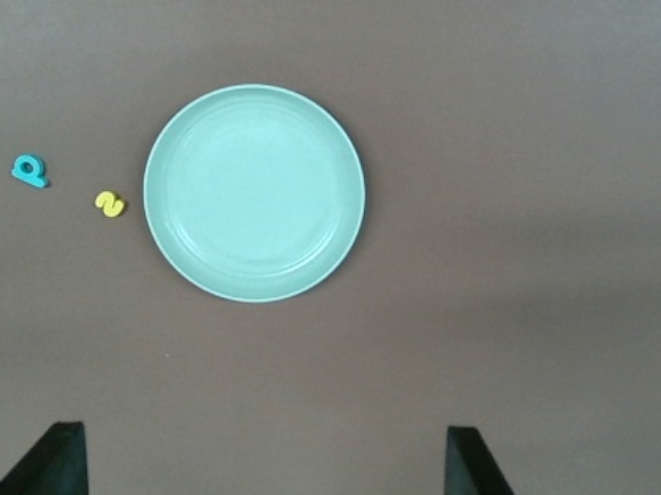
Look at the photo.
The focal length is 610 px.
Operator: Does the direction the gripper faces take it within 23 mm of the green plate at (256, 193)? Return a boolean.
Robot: false
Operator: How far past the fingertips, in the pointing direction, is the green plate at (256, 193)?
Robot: approx. 41.0 cm
